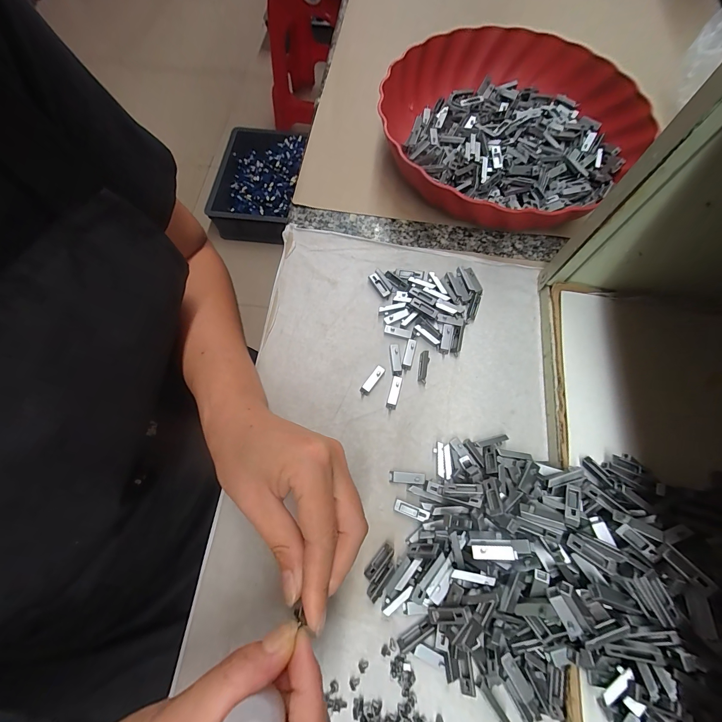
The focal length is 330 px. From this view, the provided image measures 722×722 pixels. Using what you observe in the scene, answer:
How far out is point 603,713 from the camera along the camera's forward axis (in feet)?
0.574

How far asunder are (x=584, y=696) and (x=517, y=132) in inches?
16.70

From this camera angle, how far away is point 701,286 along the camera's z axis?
0.241m

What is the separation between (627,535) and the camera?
182 mm

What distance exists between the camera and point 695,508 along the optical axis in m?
0.195

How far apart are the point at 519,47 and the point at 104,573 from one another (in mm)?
599

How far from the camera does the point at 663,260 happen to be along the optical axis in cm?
22.3

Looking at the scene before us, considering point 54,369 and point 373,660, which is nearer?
point 54,369

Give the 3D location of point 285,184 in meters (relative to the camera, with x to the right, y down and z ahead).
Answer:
(-0.261, -0.606, 1.128)

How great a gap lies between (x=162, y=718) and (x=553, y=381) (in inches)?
11.03

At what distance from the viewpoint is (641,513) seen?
0.627 ft

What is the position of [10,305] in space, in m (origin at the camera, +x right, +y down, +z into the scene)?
(-0.156, -0.025, 0.146)

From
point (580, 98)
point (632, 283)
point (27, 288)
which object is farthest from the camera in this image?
point (580, 98)

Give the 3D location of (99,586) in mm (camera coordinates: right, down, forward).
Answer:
(-186, 160, 233)

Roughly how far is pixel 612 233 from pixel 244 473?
0.270 m

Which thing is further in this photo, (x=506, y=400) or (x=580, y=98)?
(x=580, y=98)

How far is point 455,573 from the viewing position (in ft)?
0.621

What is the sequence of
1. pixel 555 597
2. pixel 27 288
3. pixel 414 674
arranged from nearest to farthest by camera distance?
pixel 27 288, pixel 555 597, pixel 414 674

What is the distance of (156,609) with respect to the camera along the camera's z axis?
10.45 inches

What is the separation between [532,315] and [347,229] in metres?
0.183

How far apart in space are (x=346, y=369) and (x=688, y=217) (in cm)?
23.3

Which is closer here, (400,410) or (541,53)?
(400,410)

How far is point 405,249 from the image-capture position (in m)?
0.300
